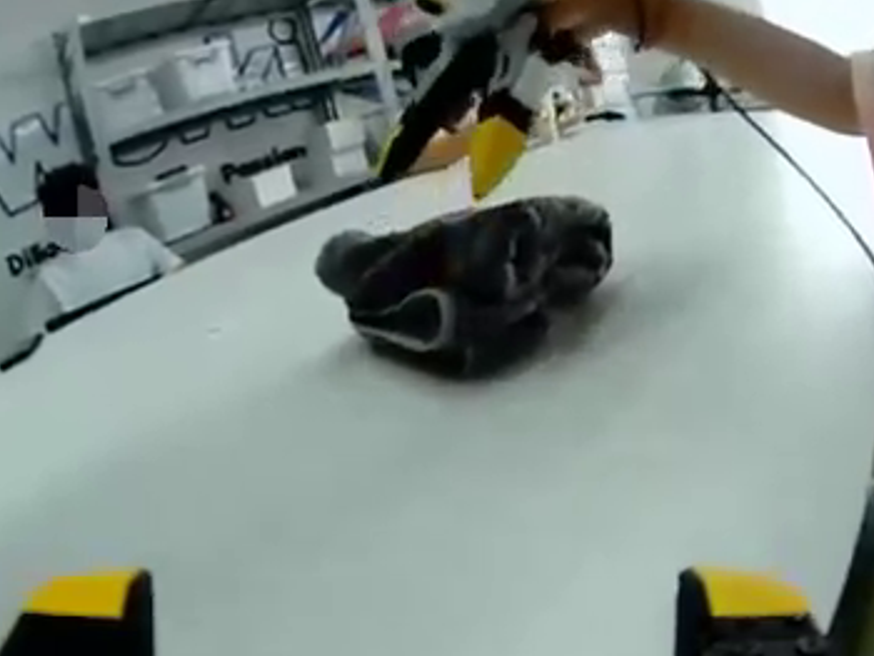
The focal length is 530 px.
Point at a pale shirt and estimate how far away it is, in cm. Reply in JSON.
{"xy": [128, 255], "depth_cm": 155.9}
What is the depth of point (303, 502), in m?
0.268
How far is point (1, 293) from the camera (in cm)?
189.2
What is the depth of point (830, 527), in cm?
15.1
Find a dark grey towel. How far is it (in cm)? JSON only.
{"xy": [455, 293], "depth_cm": 33.1}
